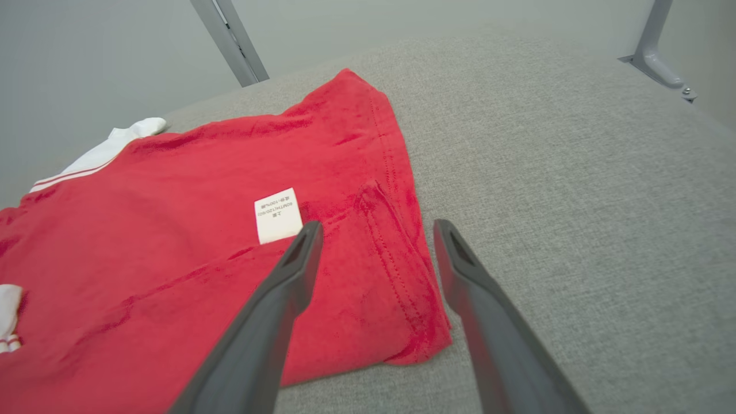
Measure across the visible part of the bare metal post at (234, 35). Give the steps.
Real span ≈ 7.4 cm
Endpoints: (217, 46), (245, 29)
Apparent span = √((245 − 217)² + (46 − 29)²) = 33 px
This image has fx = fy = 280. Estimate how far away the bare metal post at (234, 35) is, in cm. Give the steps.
Depth = focal length × real span / apparent span = 280 × 7.4 / 33 = 62.8 cm
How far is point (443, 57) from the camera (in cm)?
30.5
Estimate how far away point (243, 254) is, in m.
0.177
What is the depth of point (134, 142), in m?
0.285
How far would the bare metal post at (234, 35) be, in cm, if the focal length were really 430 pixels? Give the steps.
Depth = focal length × real span / apparent span = 430 × 7.4 / 33 = 96.4 cm
